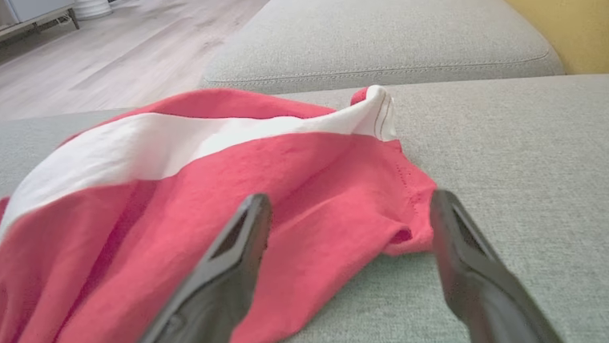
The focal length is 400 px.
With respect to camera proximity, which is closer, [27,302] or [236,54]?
[27,302]

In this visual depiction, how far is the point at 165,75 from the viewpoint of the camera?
172.3cm

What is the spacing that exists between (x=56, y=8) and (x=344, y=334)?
3097 mm

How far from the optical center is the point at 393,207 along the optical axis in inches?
7.75

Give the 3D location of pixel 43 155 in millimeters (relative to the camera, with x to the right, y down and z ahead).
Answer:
(-217, -13, 349)

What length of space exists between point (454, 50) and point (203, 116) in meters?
0.428

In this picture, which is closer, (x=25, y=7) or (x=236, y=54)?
(x=236, y=54)

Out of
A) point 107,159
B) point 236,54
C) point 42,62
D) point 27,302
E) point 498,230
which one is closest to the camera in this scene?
point 27,302

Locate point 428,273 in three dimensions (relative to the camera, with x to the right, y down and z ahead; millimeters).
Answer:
(58, 48, 179)

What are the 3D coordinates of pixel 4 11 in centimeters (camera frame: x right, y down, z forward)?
(-167.4, -89.6, 232.6)

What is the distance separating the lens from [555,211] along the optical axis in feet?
0.648

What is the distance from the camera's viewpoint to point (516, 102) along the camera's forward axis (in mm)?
316

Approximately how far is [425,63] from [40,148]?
0.450 metres

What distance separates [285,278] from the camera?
0.175m

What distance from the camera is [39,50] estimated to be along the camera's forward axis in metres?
2.440

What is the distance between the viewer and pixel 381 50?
55.7cm

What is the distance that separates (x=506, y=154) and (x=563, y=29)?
1.507 ft

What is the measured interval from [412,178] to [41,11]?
2.958 metres

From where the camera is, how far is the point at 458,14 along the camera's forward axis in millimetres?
630

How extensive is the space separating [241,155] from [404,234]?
0.085 metres

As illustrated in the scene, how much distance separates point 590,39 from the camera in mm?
499

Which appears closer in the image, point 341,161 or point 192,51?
point 341,161

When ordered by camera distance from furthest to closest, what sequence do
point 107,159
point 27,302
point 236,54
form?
point 236,54
point 107,159
point 27,302
